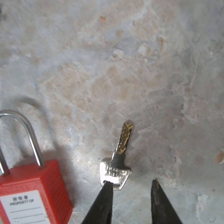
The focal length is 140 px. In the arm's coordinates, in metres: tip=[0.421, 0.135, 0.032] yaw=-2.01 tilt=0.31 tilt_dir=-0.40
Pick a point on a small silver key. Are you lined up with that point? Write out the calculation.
Small silver key: at (119, 160)
Going straight down, the gripper lands at: (127, 175)
Gap right in the image ≈ -0.006 m
Gap up in the image ≈ 0.013 m
Image right, in the arm's axes = (cos(yaw), sin(yaw)) = (cos(-2.01), sin(-2.01)) = (-0.425, -0.905)
Image up, in the arm's axes = (-sin(yaw), cos(yaw)) = (0.905, -0.425)
Move = gap right * image right + gap up * image up = -0.006 * (-0.425, -0.905) + 0.013 * (0.905, -0.425) = (0.014, 0.000) m
Goal = tip + move = (0.421, 0.135) + (0.014, 0.000) = (0.435, 0.135) m
Distance to move = sqrt(0.014^2 + 0.000^2) = 0.014 m
Lined up (within 0.02 m)? 0.014 < 0.02, so yes
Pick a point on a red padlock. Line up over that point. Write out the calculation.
Red padlock: at (30, 192)
Going straight down, the gripper lands at: (127, 175)
Gap right in the image ≈ -0.063 m
Gap up in the image ≈ 0.002 m
Image right, in the arm's axes = (cos(yaw), sin(yaw)) = (cos(-2.01), sin(-2.01)) = (-0.425, -0.905)
Image up, in the arm's axes = (-sin(yaw), cos(yaw)) = (0.905, -0.425)
Move = gap right * image right + gap up * image up = -0.063 * (-0.425, -0.905) + 0.002 * (0.905, -0.425) = (0.029, 0.056) m
Goal = tip + move = (0.421, 0.135) + (0.029, 0.056) = (0.450, 0.191) m
Distance to move = sqrt(0.029^2 + 0.056^2) = 0.063 m
Lined up before moving (within 0.02 m)? 0.063 >= 0.02, so no
